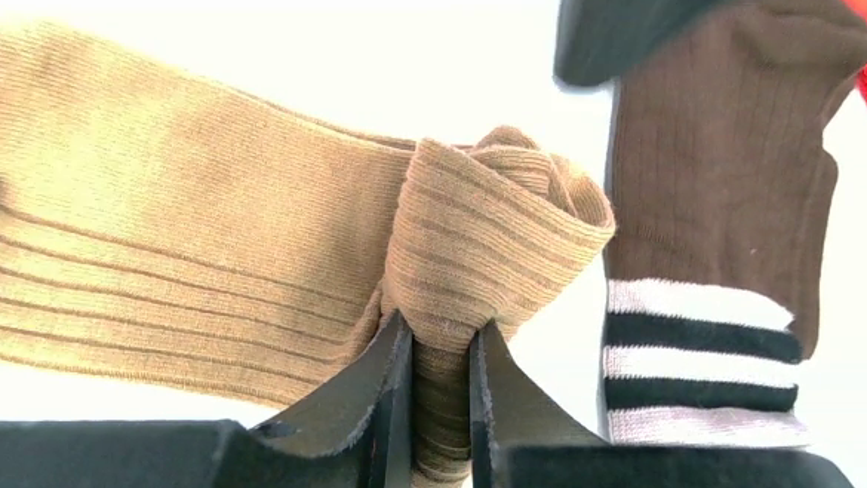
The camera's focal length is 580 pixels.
Query: After spinning the image a half circle, would the tan sock @ <209, 239> lie right or left of centre?
Result: Right
Query: Should I advise someone starting from the tan sock @ <209, 239> to search to the left in the image for the brown sock @ <722, 175>?
Result: No
Query: If the gripper and the brown sock @ <722, 175> were listed in the camera's left-to-right order, would the brown sock @ <722, 175> come last?
Result: Yes
